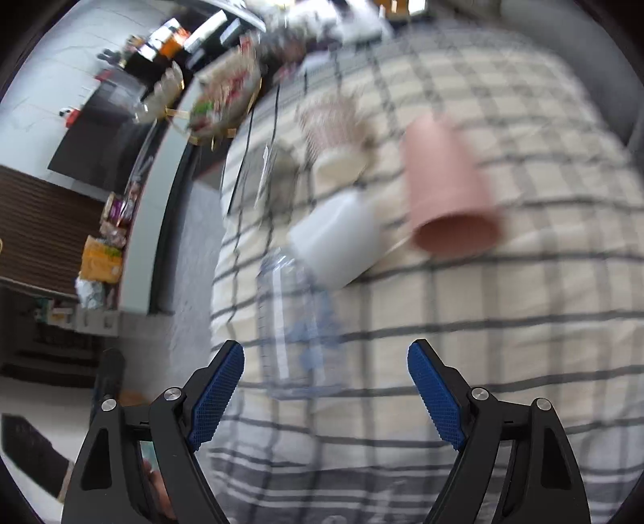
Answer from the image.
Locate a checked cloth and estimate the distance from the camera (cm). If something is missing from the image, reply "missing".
(x=503, y=322), 15.8 centimetres

